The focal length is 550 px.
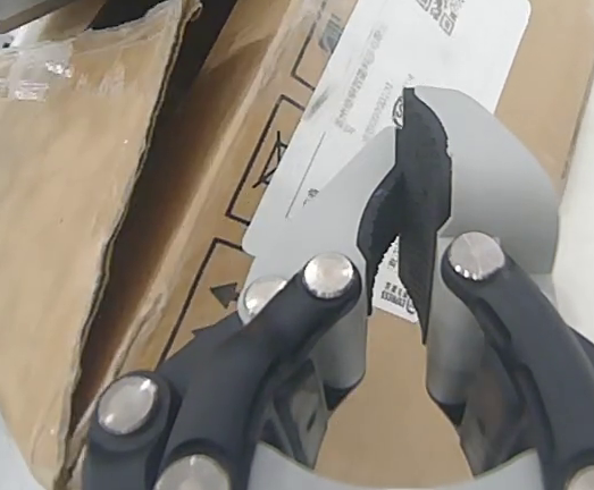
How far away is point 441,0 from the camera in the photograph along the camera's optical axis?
166 millimetres

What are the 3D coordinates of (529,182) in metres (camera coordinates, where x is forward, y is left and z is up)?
(0.092, -0.041, 0.010)

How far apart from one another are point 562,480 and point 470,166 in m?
0.053

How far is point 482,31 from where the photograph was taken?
7.05 inches

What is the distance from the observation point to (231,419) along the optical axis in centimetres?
7.2

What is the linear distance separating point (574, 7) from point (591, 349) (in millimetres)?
190

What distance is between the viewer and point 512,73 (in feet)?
0.629

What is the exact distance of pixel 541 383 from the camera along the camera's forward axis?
6.9 cm

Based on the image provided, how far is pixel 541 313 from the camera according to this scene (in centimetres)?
7.7

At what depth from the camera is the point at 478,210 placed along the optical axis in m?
0.093

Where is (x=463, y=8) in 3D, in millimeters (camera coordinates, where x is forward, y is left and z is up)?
(172, -55, 81)

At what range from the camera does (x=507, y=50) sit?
0.188m

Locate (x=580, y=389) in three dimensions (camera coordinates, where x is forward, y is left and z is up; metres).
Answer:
(0.068, -0.035, -0.019)

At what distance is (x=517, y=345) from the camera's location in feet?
0.242
